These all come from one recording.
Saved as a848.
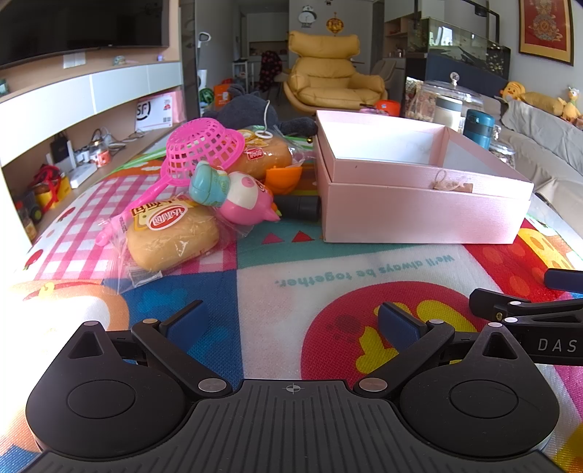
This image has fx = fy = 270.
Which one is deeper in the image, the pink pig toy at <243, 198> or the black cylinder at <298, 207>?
The black cylinder.
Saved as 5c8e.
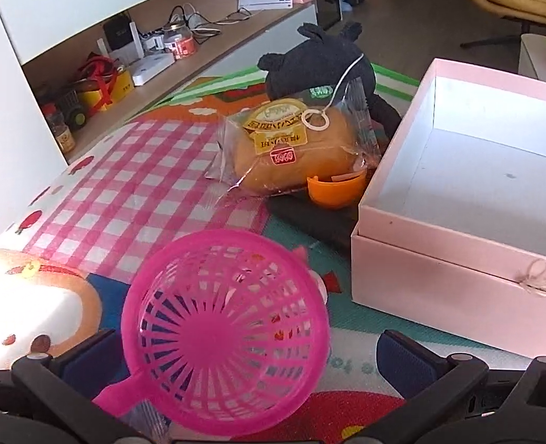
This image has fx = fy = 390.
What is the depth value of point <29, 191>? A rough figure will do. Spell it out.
Eighty-seven centimetres.
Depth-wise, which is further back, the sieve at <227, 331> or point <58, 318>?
Point <58, 318>.
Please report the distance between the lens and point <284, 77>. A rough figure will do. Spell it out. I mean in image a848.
Three hundred thirty-seven centimetres.
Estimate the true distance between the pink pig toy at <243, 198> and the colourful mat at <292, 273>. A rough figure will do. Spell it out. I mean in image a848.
Six centimetres.
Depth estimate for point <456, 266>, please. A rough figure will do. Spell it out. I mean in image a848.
Nineteen centimetres.
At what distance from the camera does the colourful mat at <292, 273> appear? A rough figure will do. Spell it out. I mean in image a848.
Nineteen centimetres.
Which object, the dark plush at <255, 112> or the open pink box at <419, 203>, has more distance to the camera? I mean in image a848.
The dark plush.
